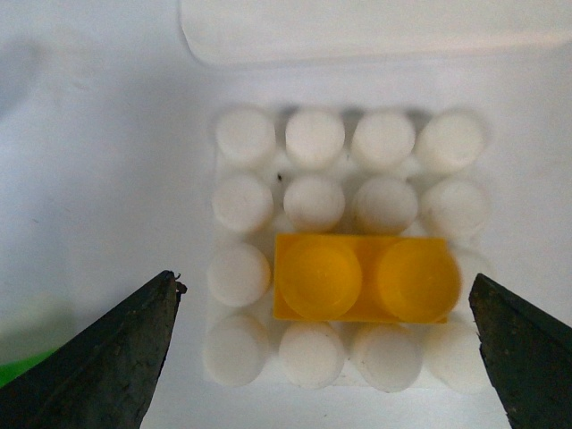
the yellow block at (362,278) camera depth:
12.1 centimeters
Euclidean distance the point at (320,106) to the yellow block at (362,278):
11.1 centimeters
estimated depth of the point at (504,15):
19.0 centimeters
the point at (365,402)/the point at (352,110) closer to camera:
The point at (365,402)
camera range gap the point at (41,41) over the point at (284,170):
3.6 centimeters
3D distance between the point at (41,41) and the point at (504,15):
25.9 centimeters
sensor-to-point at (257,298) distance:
15.2 centimeters
